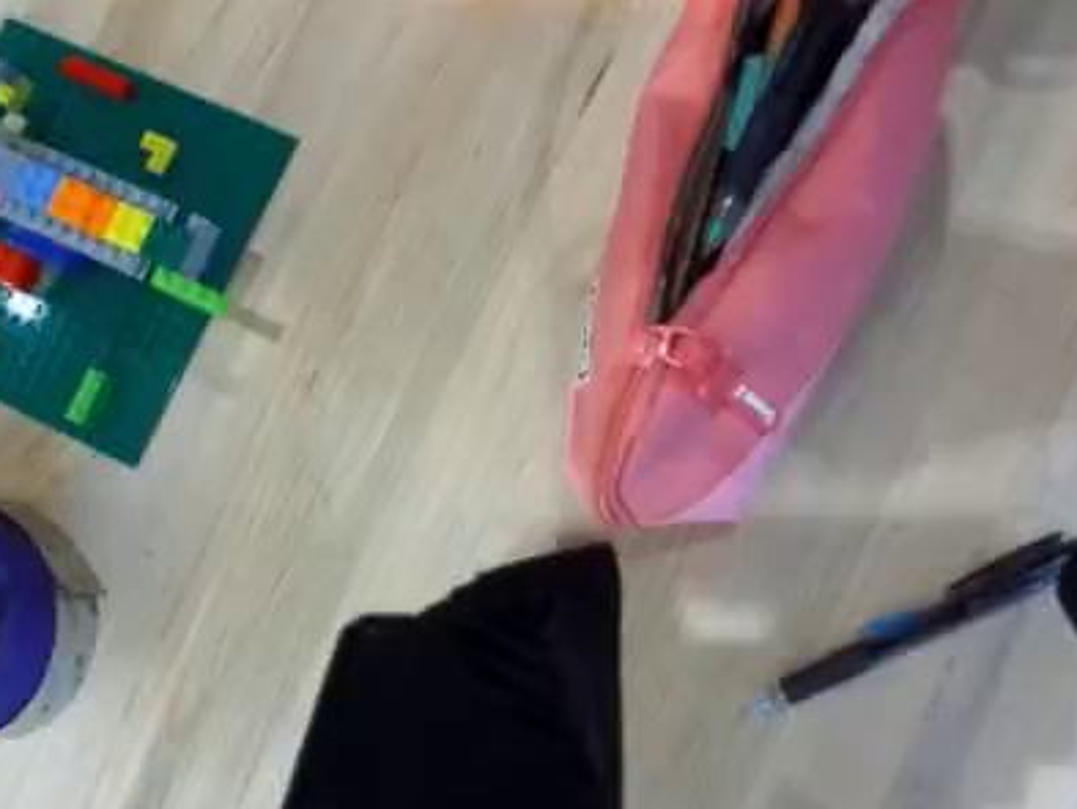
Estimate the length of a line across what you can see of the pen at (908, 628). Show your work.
Physical size ≈ 13.6 cm
Endpoints: (750, 708), (1076, 545)
Size in pixels = sqrt((1076 - 750)^2 + (708 - 545)^2) = 364 px
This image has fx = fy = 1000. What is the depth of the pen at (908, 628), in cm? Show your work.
Distance = focal length * physical size / size in pixels = 1000 * 13.6 / 364 = 37.4 cm
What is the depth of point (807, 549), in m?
0.39
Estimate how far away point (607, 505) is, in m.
0.35
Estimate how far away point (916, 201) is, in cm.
40.2
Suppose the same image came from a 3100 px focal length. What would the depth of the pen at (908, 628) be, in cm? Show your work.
Distance = focal length * physical size / size in pixels = 3100 * 13.6 / 364 = 115.8 cm
